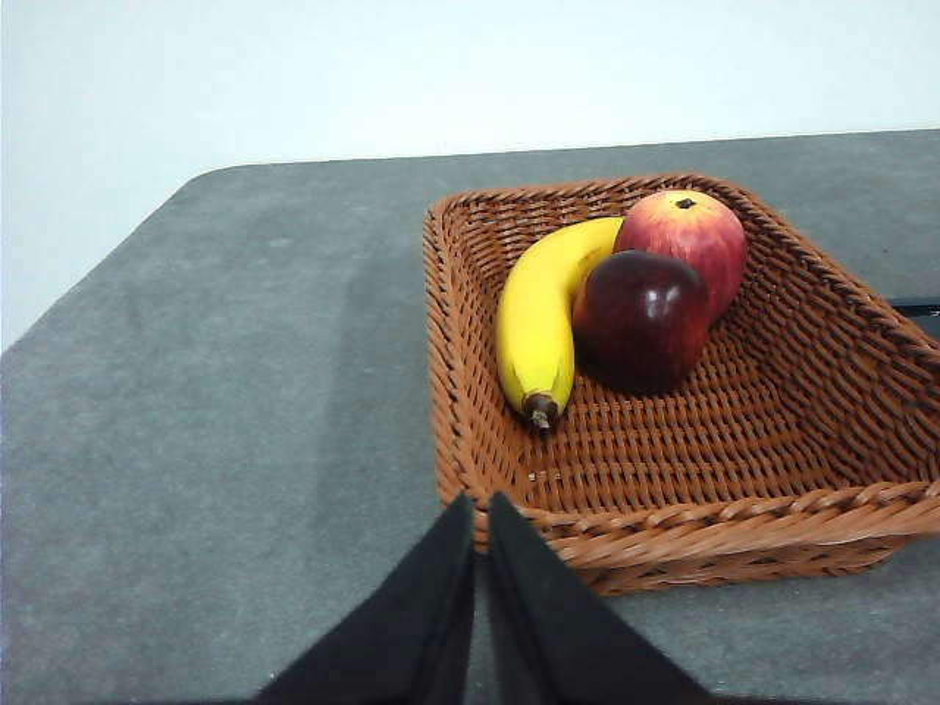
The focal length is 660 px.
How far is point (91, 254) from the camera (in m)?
0.751
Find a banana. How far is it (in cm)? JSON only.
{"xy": [533, 309], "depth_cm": 31.6}
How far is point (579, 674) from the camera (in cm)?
7.0
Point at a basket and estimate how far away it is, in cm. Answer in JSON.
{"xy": [787, 461], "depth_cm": 28.3}
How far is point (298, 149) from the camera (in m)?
0.704
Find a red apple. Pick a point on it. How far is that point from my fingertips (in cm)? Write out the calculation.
Where the fingertips would meet: pixel (486, 513), depth ≈ 12.3 cm
Red apple: pixel (686, 226), depth ≈ 33.5 cm
Forward = object depth - fingertip depth = 33.5 - 12.3 = 21.2 cm
Right of the fingertips ≈ 10.2 cm
Down from the fingertips ≈ -9.3 cm
Total distance = √(forward² + right² + down²) = √(21.2² + 10.2² + (-9.3)²) = 25.3 cm
